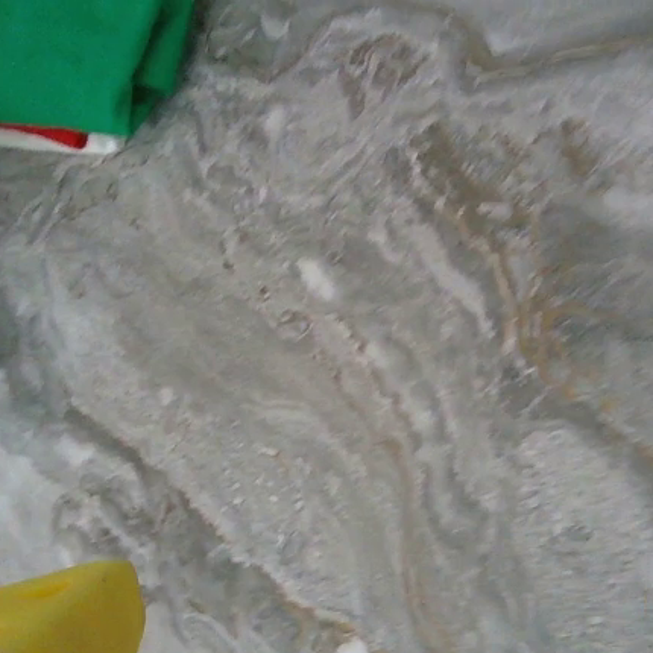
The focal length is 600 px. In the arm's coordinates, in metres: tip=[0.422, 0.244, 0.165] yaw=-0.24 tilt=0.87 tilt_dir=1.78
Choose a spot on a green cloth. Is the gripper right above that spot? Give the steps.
Green cloth: at (73, 63)
Spot straight below the gripper: (583, 565)
Error right in the picture: about -0.261 m
Error up in the picture: about 0.298 m
Picture right, in the arm's axes = (cos(yaw), sin(yaw)) = (cos(-0.24), sin(-0.24)) = (0.971, -0.238)
Picture up, in the arm's axes = (-sin(yaw), cos(yaw)) = (0.238, 0.971)
Move = error right * picture right + error up * picture up = -0.261 * (0.971, -0.238) + 0.298 * (0.238, 0.971) = (-0.183, 0.351) m
Target = tip + move = (0.422, 0.244) + (-0.183, 0.351) = (0.239, 0.595) m
Distance to move = sqrt((-0.183)^2 + 0.351^2) = 0.396 m
Lined up (within 0.02 m)? 0.396 >= 0.02, so no
